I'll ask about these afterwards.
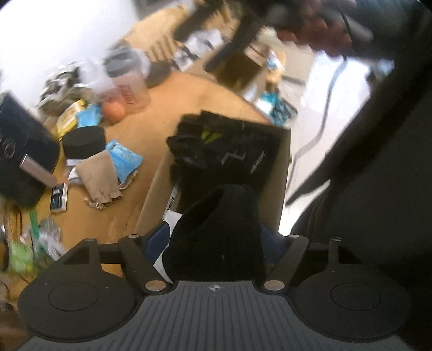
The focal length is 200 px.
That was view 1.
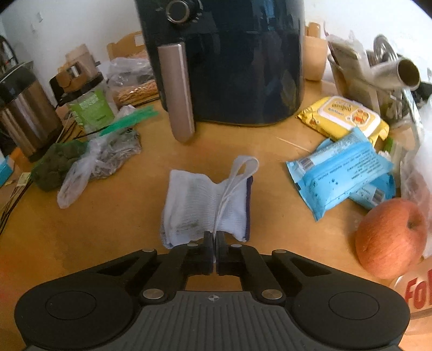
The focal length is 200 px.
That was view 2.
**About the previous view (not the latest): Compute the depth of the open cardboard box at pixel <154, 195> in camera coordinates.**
0.243 m

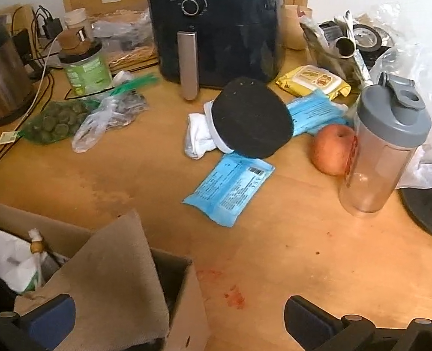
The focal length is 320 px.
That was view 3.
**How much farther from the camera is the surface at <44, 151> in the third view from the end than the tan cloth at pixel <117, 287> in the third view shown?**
0.222 m

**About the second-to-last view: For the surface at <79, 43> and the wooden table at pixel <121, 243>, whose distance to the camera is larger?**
the surface at <79, 43>

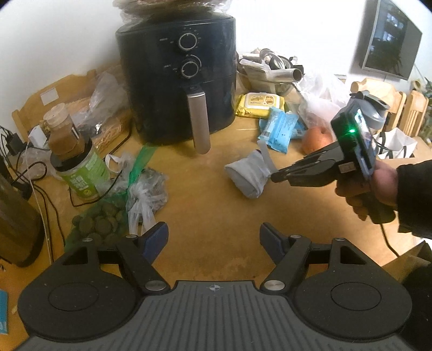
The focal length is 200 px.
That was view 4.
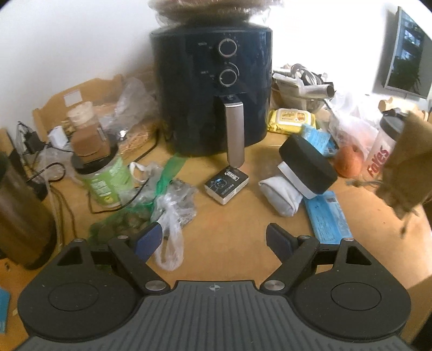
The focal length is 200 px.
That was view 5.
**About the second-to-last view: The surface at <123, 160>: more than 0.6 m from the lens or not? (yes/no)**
no

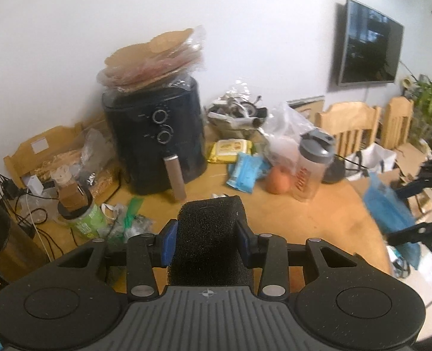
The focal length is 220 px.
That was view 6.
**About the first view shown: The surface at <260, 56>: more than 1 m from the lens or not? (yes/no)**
no

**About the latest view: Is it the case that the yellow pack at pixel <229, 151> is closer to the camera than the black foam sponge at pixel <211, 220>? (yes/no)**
no

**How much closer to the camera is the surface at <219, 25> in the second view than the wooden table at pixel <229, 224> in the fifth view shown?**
0.161 m

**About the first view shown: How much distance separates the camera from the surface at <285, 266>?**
0.069 m

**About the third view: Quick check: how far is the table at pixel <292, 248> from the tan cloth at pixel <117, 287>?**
0.258 m

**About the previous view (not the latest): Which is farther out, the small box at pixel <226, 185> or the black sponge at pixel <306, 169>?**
the small box

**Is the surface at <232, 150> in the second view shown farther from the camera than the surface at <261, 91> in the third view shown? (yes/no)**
no

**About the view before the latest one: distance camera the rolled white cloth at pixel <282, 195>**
0.318 m

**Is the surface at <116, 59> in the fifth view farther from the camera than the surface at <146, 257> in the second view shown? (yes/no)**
yes

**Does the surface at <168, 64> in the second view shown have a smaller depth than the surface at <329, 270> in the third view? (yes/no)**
yes

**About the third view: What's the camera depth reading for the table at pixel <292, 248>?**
0.390 m

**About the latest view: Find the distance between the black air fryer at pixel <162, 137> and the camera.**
0.485 m

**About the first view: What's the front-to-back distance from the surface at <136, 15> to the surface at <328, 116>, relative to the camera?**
0.628 m

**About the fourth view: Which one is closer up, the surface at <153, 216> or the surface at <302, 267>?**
the surface at <302, 267>

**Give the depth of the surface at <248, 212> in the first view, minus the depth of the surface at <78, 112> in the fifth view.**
-0.125 m

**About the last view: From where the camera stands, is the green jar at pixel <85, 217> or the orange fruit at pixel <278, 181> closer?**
the green jar

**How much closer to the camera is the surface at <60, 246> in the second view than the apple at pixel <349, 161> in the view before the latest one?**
0.147 m

